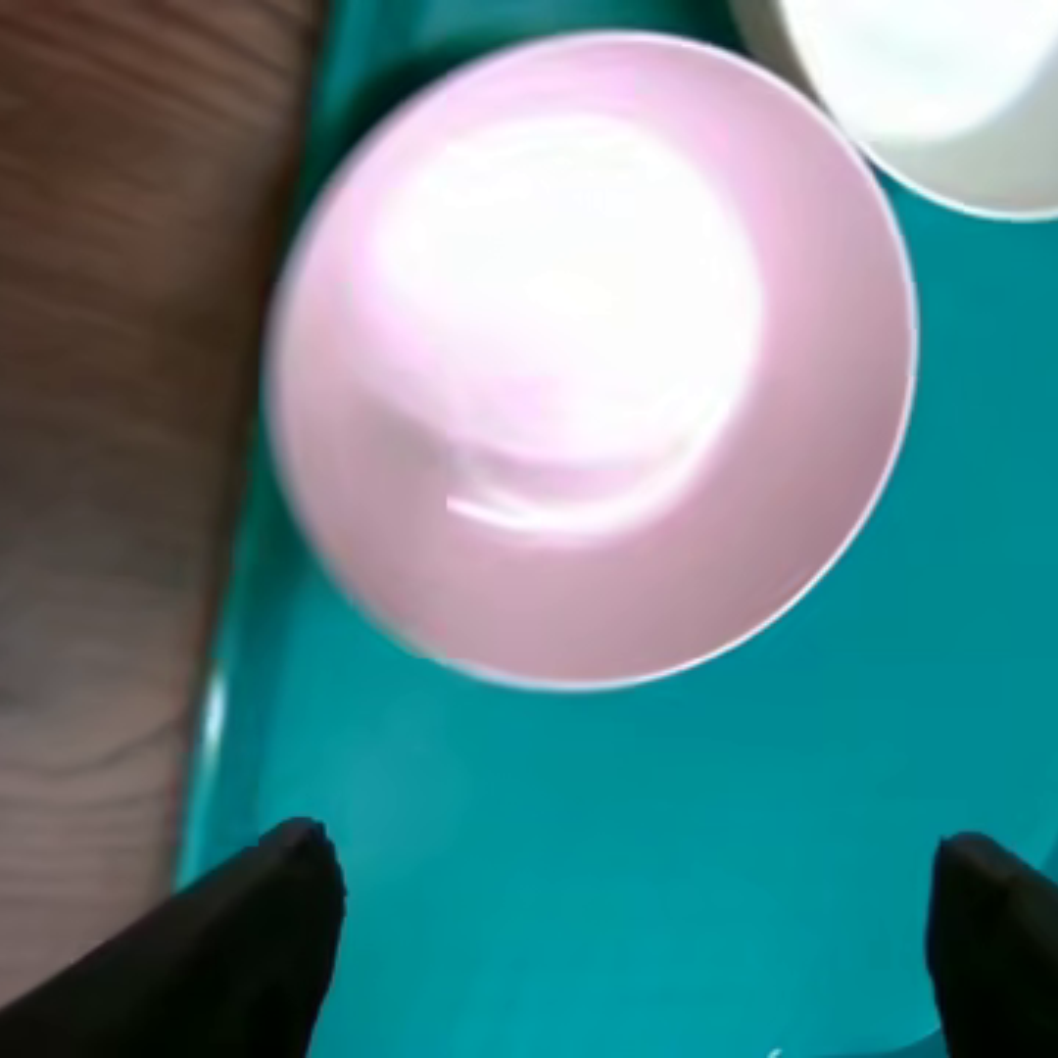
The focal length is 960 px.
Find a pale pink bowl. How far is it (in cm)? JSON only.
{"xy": [592, 324], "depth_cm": 20.3}
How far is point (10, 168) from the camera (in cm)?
17.1
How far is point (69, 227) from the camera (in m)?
0.178
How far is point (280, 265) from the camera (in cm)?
19.2
